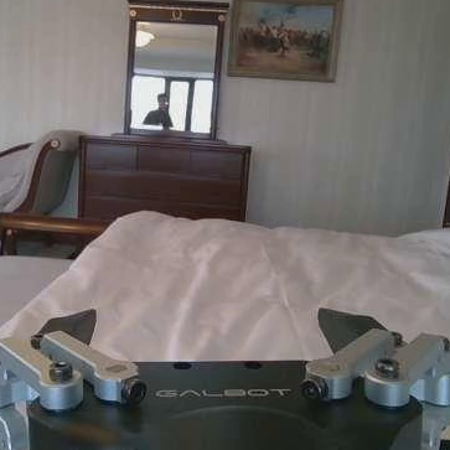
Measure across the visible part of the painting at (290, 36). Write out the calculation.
Physical size ≈ 78.3 cm
Endpoints: (231, 33), (337, 39)
Size in the image = √((337 − 231)² + (39 − 33)²) = 106 px
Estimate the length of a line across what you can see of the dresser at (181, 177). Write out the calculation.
Physical size ≈ 113.4 cm
Endpoints: (79, 176), (247, 178)
Size in the image = √((247 − 79)² + (178 − 176)²) = 168 px
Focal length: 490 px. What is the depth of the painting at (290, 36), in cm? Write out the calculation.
Depth = focal length × physical size ÷ size in the image = 490 × 78.3 ÷ 106 = 362.0 cm
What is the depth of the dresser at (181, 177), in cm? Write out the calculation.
Depth = focal length × physical size ÷ size in the image = 490 × 113.4 ÷ 168 = 330.8 cm
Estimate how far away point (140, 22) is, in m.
3.591
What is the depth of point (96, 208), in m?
3.368
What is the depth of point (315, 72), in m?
3.626
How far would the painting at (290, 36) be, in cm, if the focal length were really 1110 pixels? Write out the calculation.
Depth = focal length × physical size ÷ size in the image = 1110 × 78.3 ÷ 106 = 819.9 cm
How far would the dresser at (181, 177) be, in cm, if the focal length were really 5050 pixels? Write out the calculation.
Depth = focal length × physical size ÷ size in the image = 5050 × 113.4 ÷ 168 = 3408.8 cm
